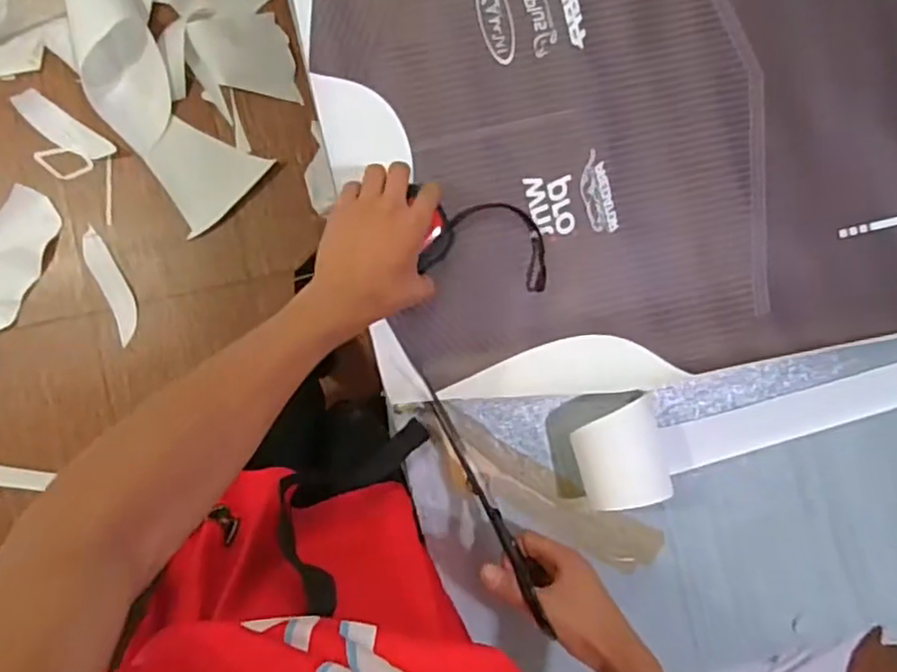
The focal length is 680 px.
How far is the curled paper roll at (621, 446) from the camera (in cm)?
60.6
